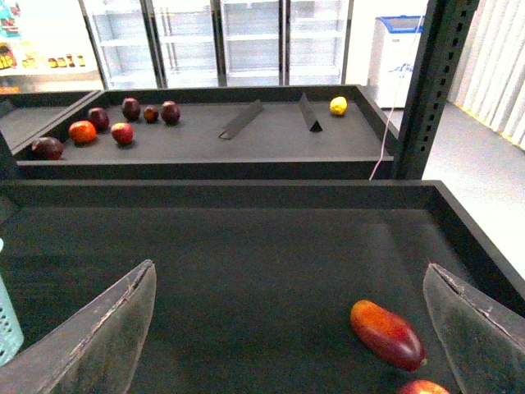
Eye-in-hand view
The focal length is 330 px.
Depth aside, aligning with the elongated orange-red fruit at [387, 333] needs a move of 17.3 cm to the right and 33.4 cm down.
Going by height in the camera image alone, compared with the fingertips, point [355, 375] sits lower.
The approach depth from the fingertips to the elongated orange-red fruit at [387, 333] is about 23.7 cm.
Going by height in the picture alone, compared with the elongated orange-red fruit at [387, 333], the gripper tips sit higher.
